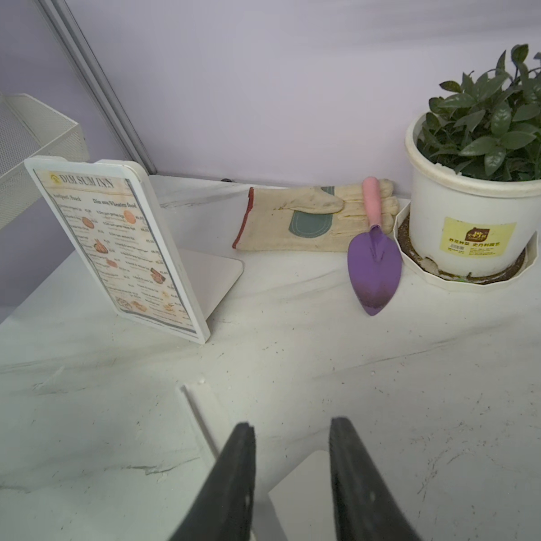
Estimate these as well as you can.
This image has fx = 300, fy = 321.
If the potted plant slid a bit rightward in the camera's view, would the room between it and the gripper become smaller or larger?
=> larger
If the purple trowel were pushed sideways until it fit snugly against the potted plant, which way would it travel in the photo, left or right?
=> right
If depth is the z coordinate along the optical axis, pointing away from the lens, is the depth of the purple trowel higher than that of the potted plant?
=> yes
Nudging the purple trowel sideways with fingers on its right side in the camera's view: away from the gripper or toward the gripper?
=> toward the gripper
Rotate this image 180 degrees: would the potted plant then appear lower than the purple trowel?
=> yes
Treated as a south-up map, would the potted plant lie to the south of the purple trowel?
=> yes
